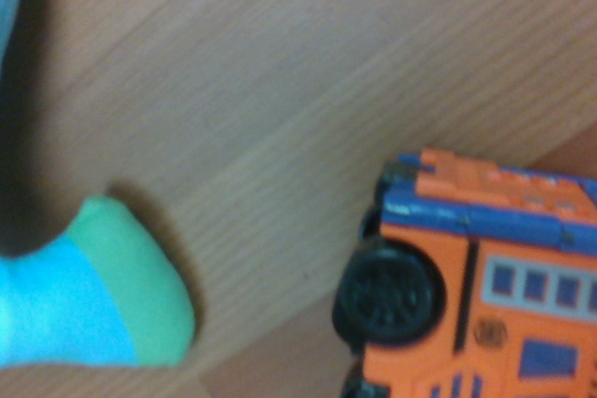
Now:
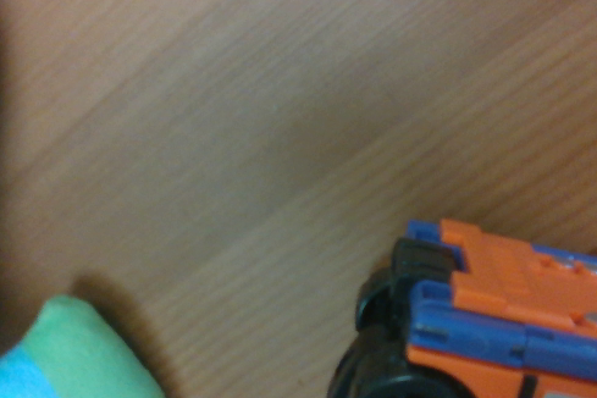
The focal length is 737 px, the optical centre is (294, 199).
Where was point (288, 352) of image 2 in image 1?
[295, 246]
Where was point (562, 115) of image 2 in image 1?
[527, 32]
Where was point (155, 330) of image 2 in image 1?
[178, 230]
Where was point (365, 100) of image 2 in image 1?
[363, 22]
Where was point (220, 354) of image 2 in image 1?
[235, 250]
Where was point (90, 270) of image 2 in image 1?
[123, 177]
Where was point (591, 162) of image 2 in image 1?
[552, 72]
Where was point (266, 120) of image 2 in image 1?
[279, 41]
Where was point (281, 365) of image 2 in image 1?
[288, 259]
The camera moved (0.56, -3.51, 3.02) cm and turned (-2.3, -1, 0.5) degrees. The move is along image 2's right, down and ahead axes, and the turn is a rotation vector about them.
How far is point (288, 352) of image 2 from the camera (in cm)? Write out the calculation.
In image 1: (295, 246)
Lens distortion: small
Corrected for the turn = (295, 246) rotated by (2.3, 1, -0.5) degrees = (308, 216)
Parallax in y = 216 − 352 = -136 px
Pixels from centre = 216 − 199 = 17 px
Depth = (focal length × move down − pixels from centre × move ahead) ÷ parallax = (737 × (-3.51) − 17 × 3.02) ÷ (-136) = (-2586.87 − 51.34) ÷ (-136) = -2638.21 ÷ (-136) = 19.4 cm
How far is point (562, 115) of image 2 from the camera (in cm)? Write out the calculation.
In image 1: (527, 32)
Lens distortion: small
Corrected for the turn = (527, 32) rotated by (2.3, 1, -0.5) degrees = (542, -3)
Parallax in y = -3 − 115 = -118 px
Pixels from centre = -3 − 199 = -202 px
Depth = (focal length × move down − pixels from centre × move ahead) ÷ parallax = (737 × (-3.51) − (-202) × 3.02) ÷ (-118) = (-2586.87 − (-610.04)) ÷ (-118) = -1976.83 ÷ (-118) = 16.8 cm
